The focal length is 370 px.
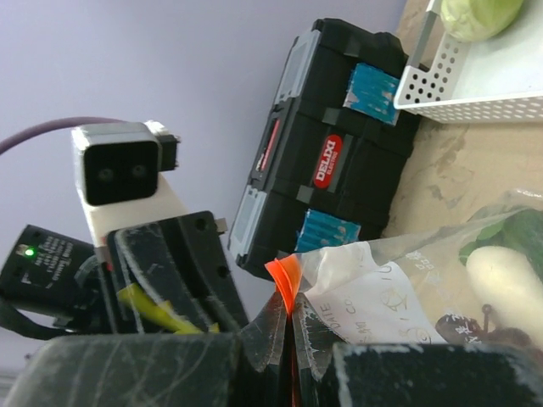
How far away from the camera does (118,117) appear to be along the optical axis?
684mm

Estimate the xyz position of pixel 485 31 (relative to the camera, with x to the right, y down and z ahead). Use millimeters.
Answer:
(260, -208, 428)

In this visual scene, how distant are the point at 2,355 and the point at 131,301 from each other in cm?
73.6

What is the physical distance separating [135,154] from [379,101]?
405 millimetres

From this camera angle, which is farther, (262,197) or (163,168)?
(262,197)

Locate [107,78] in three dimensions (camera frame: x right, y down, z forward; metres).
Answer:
(-0.289, -0.221, 0.669)

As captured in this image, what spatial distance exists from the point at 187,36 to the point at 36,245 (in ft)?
1.80

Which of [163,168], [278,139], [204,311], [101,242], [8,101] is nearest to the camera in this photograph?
[204,311]

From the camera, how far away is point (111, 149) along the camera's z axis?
204mm

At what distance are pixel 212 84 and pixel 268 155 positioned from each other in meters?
0.22

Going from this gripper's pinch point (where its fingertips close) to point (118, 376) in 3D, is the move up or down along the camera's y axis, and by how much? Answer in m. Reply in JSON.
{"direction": "up", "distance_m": 0.023}

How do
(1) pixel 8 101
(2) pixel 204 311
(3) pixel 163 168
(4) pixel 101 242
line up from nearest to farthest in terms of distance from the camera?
(2) pixel 204 311, (4) pixel 101 242, (3) pixel 163 168, (1) pixel 8 101

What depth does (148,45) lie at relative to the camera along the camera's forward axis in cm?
67.4

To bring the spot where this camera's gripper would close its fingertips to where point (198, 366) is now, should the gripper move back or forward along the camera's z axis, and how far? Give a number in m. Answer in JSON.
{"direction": "back", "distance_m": 0.113}

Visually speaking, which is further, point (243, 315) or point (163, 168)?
point (163, 168)

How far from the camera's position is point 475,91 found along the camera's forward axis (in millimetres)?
482

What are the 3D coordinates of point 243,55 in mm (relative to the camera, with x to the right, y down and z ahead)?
(-54, -284, 714)

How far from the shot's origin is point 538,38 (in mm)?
409

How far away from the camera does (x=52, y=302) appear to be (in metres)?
0.25

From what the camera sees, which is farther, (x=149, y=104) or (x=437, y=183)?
(x=149, y=104)

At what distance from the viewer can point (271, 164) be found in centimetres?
56.5

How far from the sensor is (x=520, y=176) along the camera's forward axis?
383 millimetres

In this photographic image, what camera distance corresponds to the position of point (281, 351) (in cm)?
8.2

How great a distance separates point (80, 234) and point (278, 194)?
0.40 metres

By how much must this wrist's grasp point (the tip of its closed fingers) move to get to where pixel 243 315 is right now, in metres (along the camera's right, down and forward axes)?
(-0.021, 0.019, 0.042)

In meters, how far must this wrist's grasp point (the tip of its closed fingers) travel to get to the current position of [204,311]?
0.06

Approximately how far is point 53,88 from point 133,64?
0.14 meters
